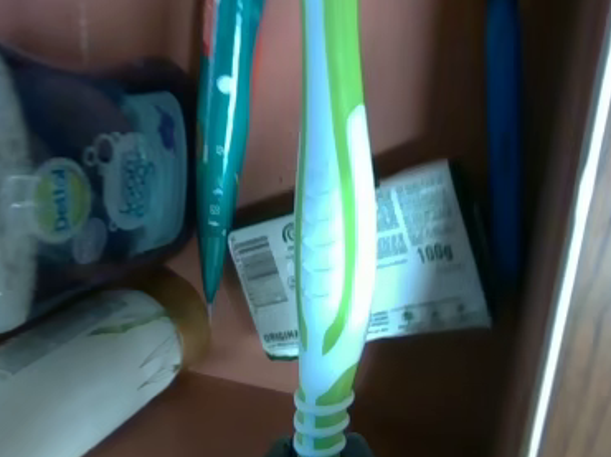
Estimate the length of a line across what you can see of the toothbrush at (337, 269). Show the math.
Physical size ≈ 1.2 cm
Edges: (296, 269), (374, 269)
Apparent size = 374 - 296 = 78 px
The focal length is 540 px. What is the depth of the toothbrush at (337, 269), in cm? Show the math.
Distance = focal length · physical size / apparent size = 540 · 1.2 / 78 = 8.3 cm
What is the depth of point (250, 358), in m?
0.241
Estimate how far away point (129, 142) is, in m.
0.167
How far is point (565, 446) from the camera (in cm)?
20.8
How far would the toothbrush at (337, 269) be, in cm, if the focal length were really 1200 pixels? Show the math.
Distance = focal length · physical size / apparent size = 1200 · 1.2 / 78 = 18.5 cm
